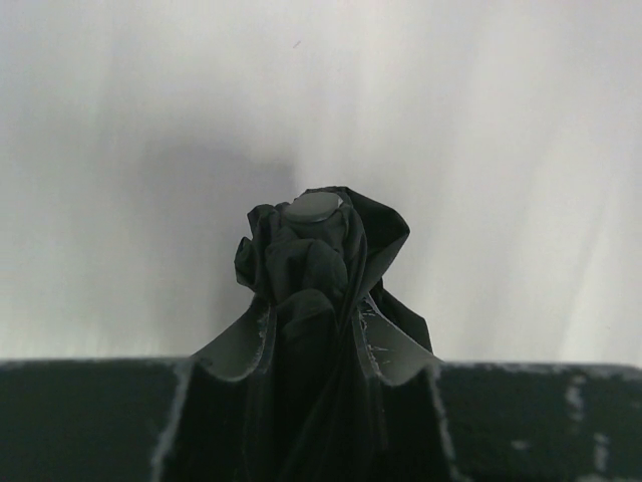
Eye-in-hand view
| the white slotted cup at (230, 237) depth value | not found |
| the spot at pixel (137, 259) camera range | 16.5 centimeters |
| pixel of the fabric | (319, 261) |
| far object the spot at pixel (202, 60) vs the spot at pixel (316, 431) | the spot at pixel (202, 60) |
